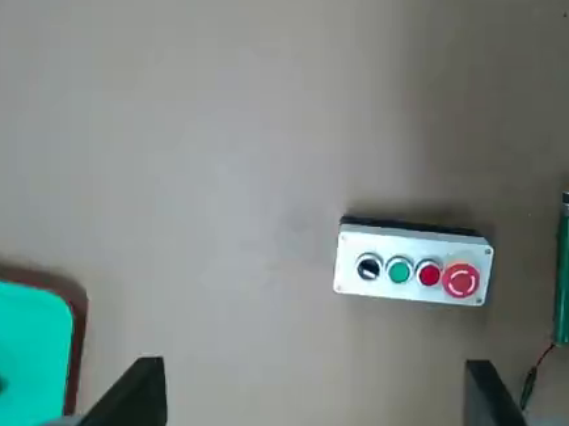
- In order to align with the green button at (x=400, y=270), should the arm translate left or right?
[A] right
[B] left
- A
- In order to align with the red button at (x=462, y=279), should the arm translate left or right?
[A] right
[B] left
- A
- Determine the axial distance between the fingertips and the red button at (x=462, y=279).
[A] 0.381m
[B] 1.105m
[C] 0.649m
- A
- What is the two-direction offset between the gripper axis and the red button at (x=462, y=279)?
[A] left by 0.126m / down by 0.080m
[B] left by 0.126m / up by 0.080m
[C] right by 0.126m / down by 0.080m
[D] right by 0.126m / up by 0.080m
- C
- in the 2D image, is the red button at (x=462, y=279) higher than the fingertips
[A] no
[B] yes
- B
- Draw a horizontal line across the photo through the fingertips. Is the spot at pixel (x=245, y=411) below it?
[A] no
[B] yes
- B
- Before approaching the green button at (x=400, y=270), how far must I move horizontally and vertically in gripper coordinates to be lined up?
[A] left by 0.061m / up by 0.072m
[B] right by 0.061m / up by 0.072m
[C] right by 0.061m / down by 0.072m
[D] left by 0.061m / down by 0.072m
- C
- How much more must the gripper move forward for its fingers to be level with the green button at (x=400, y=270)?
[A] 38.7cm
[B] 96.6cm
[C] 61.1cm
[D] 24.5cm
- A
